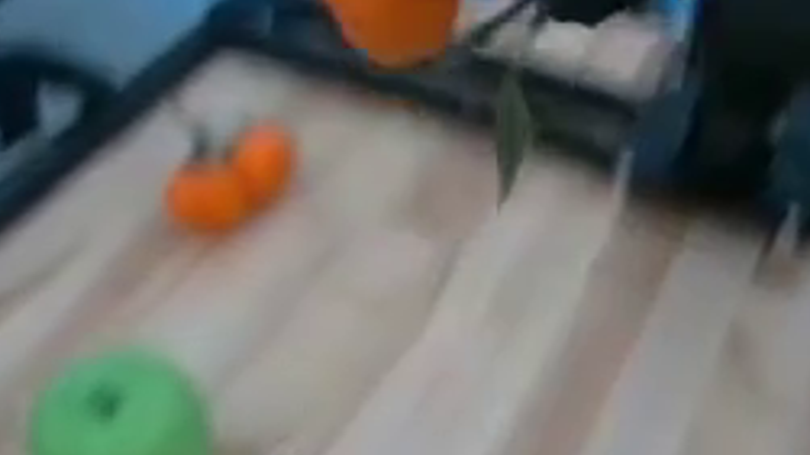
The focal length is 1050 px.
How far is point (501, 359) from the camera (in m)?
0.564
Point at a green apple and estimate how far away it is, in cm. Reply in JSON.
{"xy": [124, 427], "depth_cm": 43.8}
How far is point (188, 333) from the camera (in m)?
0.564
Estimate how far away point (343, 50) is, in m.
0.735
